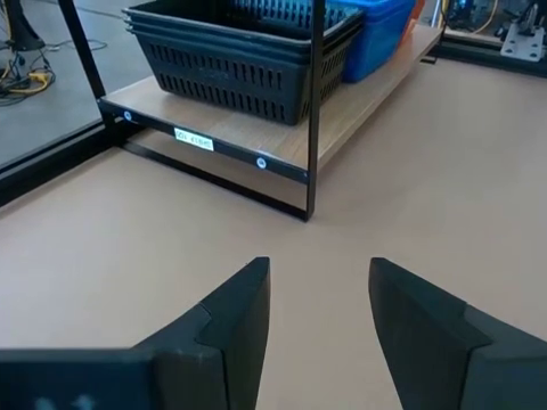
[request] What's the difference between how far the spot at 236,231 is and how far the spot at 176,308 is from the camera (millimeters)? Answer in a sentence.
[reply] Relative to the spot at 176,308, the spot at 236,231 is further back by 49 mm.
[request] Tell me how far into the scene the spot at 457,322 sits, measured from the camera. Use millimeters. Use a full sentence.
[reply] The distance between the camera and the spot at 457,322 comes out to 65 mm.
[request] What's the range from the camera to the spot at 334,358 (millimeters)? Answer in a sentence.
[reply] The spot at 334,358 lies at roughly 188 mm from the camera.
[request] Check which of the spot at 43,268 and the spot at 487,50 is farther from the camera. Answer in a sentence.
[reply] Seen from the camera, of the spot at 43,268 and the spot at 487,50 the further one is the spot at 487,50.
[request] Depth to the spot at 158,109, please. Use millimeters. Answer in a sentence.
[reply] Measured from the camera, the spot at 158,109 is 299 mm away.
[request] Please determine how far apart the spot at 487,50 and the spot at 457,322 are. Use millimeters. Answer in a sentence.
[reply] distance from the spot at 487,50 to the spot at 457,322 is roughly 600 mm
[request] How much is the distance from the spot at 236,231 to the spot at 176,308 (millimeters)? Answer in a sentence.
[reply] Taking depth into account, the spot at 236,231 and the spot at 176,308 are 70 mm apart.
